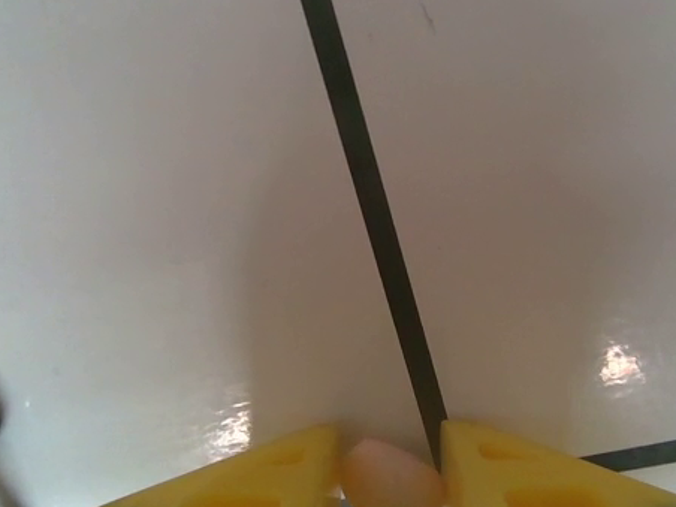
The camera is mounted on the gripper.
- sensor-to-white tiled table at (573, 141) distance (cm): 7.6
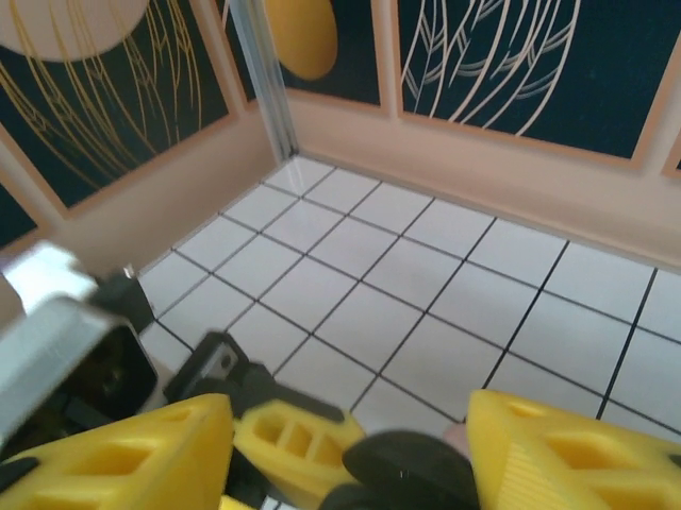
- sensor-to-point (243, 353) distance (cm): 19.0
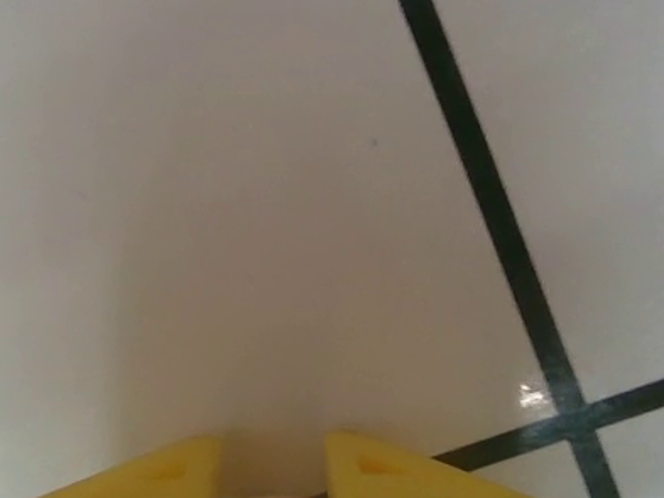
- sensor-to-point (21, 412) distance (cm): 9.4
